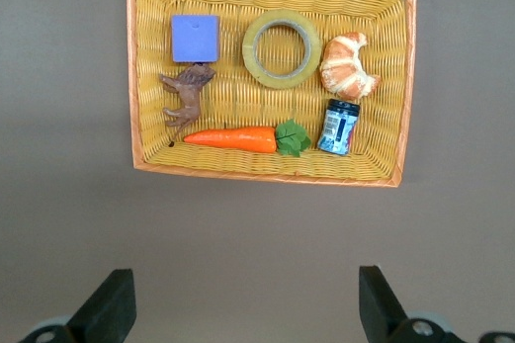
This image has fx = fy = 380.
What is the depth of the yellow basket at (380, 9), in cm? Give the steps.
True size ≈ 39.4 cm
Opposite edges: (129, 67), (412, 85)
Apparent size = √((412 − 129)² + (85 − 67)²) = 284 px
Depth = focal length × true size ÷ apparent size = 380 × 39.4 ÷ 284 = 52.7 cm
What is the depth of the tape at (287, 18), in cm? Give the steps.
True size ≈ 11.3 cm
Opposite edges: (253, 76), (309, 20)
Apparent size = √((309 − 253)² + (76 − 20)²) = 79 px
Depth = focal length × true size ÷ apparent size = 380 × 11.3 ÷ 79 = 54.4 cm
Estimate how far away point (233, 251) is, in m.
0.628
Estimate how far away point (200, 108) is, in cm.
58.4
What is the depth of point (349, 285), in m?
0.643
